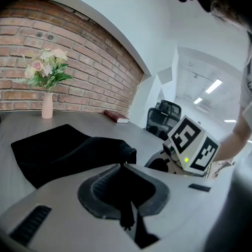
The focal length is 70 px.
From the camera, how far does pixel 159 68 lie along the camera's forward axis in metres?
0.820

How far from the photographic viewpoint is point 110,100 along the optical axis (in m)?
0.742

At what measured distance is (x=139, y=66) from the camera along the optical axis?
2.675 ft

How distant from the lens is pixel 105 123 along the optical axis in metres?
0.505

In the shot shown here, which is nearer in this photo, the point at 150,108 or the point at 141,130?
the point at 141,130

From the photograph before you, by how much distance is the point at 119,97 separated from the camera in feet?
2.696

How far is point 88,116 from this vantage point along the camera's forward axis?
51.0 centimetres

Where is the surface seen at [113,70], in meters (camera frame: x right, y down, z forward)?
(-0.112, -0.507, 0.584)

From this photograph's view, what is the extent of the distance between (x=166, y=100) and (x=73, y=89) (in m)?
0.993

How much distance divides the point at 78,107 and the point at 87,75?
0.252 m

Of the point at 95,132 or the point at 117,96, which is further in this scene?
the point at 117,96

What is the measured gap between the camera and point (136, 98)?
1.044 meters

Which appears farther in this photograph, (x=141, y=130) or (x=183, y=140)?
(x=141, y=130)

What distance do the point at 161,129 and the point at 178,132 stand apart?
93.4 cm

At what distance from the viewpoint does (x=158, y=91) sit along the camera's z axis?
1.154m

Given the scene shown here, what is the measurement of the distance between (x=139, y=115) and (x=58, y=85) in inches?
37.67

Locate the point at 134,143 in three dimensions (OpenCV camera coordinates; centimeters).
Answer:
(4.5, 9.5, 39.7)
